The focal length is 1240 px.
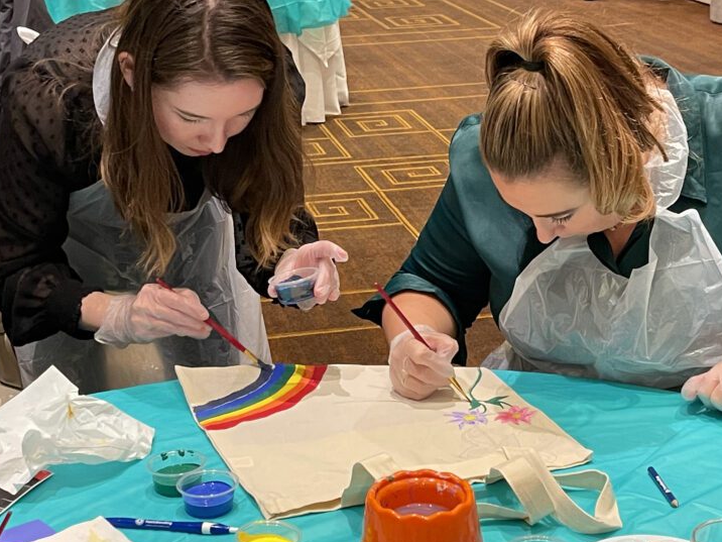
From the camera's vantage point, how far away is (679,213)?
5.67 feet

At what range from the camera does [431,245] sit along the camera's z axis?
1959 mm

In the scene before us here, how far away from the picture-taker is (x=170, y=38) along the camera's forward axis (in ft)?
5.86

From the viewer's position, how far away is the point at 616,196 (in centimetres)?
157

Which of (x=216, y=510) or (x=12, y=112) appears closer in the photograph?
(x=216, y=510)

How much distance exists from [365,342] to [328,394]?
6.26 ft

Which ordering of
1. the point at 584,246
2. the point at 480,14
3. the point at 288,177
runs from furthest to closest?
1. the point at 480,14
2. the point at 288,177
3. the point at 584,246

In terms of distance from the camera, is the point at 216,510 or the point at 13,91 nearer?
the point at 216,510

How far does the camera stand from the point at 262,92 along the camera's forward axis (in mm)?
1896

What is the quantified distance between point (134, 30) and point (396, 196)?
120 inches

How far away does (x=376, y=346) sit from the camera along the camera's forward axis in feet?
11.6

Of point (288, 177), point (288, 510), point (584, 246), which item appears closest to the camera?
point (288, 510)

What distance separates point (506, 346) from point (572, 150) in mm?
498

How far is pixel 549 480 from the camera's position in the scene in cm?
131

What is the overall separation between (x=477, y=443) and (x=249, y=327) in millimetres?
921

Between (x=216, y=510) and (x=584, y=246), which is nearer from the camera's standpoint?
(x=216, y=510)

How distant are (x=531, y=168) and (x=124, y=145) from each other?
0.65 meters

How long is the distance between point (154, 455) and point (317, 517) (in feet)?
0.76

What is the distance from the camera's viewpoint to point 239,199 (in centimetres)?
206

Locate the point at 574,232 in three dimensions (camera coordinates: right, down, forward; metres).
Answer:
(0.29, -0.05, 1.66)

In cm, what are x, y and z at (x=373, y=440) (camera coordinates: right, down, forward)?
(2, 21, 152)

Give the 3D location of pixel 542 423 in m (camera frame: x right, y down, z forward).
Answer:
(0.23, 0.19, 1.55)

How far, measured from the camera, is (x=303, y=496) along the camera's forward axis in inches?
54.6
